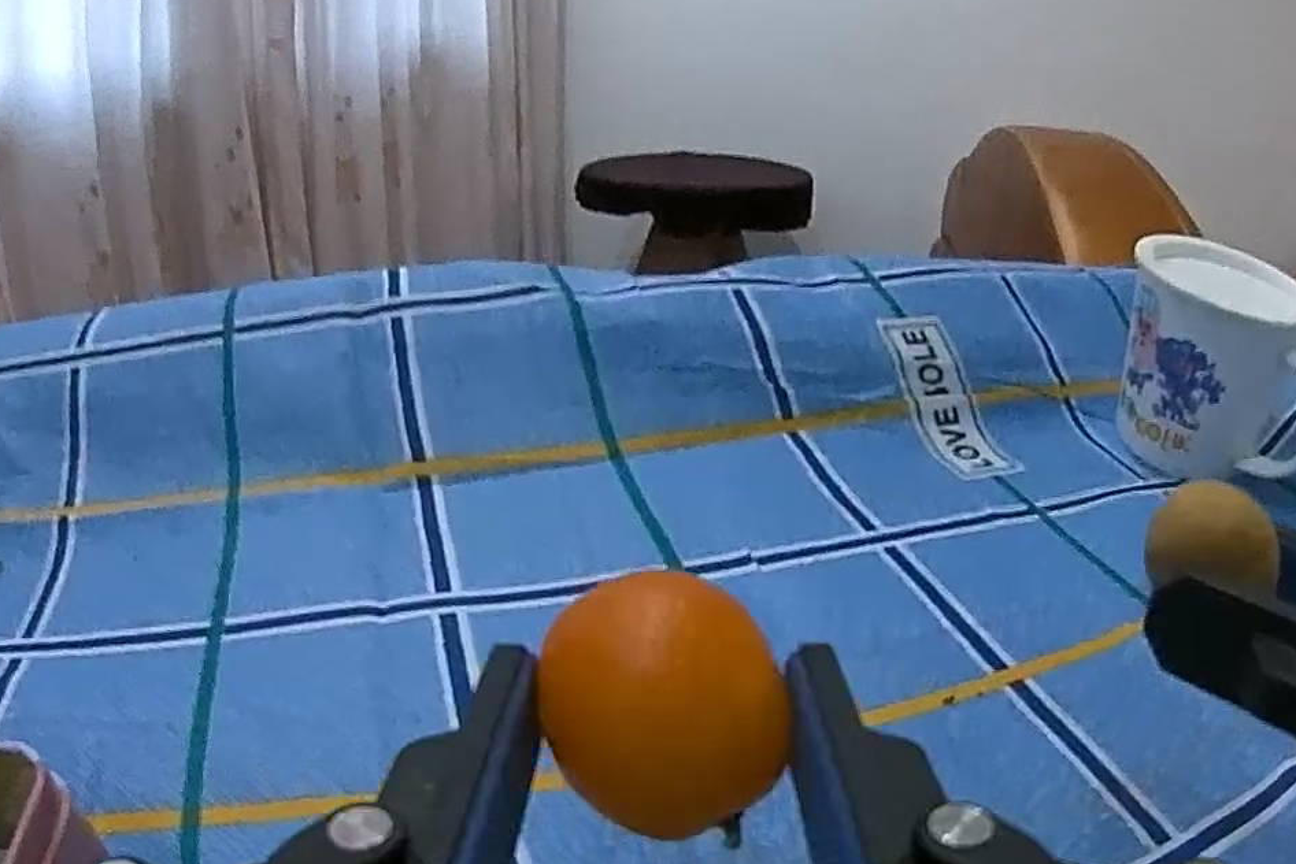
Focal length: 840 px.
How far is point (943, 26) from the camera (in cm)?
208.6
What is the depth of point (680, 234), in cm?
204.5
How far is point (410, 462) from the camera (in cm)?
32.3
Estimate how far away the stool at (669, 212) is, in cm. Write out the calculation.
Real span ≈ 54.3 cm
Edges: (593, 212), (811, 212)
Span in the image = 811 - 593 = 218 px
Distance from the camera = focal length * real span / span in the image = 840 * 54.3 / 218 = 209.2 cm
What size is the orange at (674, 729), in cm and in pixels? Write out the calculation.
Real span ≈ 3.7 cm
Edges: (607, 582), (717, 824)
Span in the image = sqrt((717 - 607)^2 + (824 - 582)^2) = 266 px
